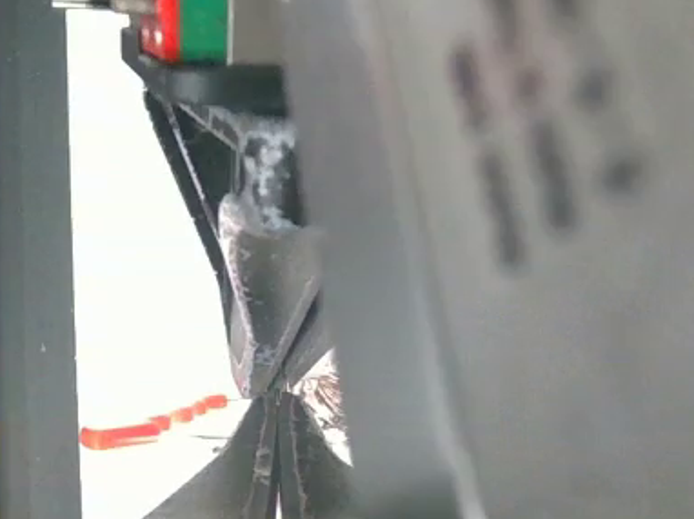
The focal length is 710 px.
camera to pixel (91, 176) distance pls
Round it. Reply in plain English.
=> From where the picture was taken, pixel (91, 176) is about 31 cm away.
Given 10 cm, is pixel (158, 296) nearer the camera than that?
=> No
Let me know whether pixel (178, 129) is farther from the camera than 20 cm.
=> No
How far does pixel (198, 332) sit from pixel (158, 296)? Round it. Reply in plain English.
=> A string stretched from pixel (158, 296) to pixel (198, 332) would measure 2 cm.
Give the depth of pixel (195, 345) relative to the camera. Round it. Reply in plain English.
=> From where the picture was taken, pixel (195, 345) is about 30 cm away.
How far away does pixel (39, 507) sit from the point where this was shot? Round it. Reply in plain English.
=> From where the picture was taken, pixel (39, 507) is about 27 cm away.
